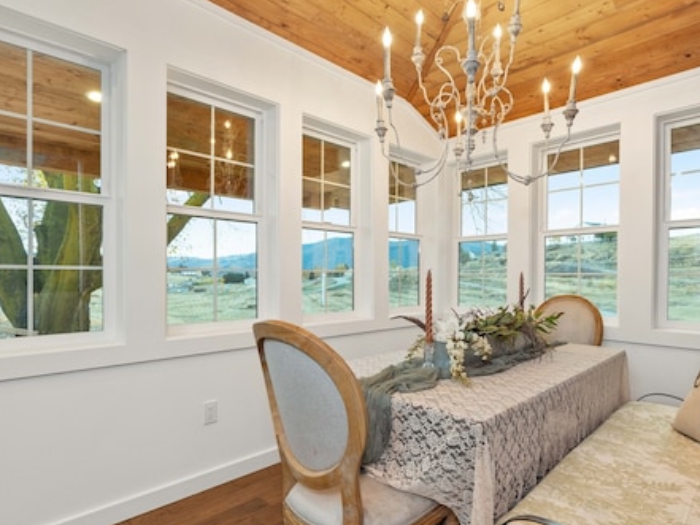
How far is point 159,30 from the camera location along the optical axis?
2.36 m

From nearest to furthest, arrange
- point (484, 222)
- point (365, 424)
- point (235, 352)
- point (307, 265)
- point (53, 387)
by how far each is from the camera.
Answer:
point (365, 424) < point (53, 387) < point (235, 352) < point (307, 265) < point (484, 222)

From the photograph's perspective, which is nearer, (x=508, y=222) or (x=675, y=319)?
(x=675, y=319)

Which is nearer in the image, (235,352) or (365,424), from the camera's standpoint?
(365,424)

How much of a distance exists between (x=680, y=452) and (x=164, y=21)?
129 inches

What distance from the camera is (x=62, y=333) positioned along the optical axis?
7.03 feet

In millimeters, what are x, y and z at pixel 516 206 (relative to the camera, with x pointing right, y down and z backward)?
(1492, -488, -3376)

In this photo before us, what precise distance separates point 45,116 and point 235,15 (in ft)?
4.03

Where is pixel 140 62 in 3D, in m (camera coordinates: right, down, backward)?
(-1.09, -1.05, -2.29)

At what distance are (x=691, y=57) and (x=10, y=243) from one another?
13.2ft

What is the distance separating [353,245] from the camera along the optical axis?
344cm

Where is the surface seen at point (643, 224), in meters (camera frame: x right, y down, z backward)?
(2.12, -0.27, -2.63)

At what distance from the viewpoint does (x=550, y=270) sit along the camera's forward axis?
10.8 ft

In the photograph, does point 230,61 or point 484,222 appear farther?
point 484,222

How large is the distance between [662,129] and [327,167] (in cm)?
255

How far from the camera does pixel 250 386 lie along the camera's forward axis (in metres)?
2.60

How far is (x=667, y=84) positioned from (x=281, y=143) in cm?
272

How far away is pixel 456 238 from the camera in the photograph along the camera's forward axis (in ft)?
13.4

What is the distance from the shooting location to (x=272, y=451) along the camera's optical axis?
8.71ft

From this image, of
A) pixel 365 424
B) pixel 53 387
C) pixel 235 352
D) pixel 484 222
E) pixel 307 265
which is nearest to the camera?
pixel 365 424

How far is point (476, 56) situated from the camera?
1.48m

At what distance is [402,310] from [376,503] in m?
2.64

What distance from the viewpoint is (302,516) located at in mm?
1298
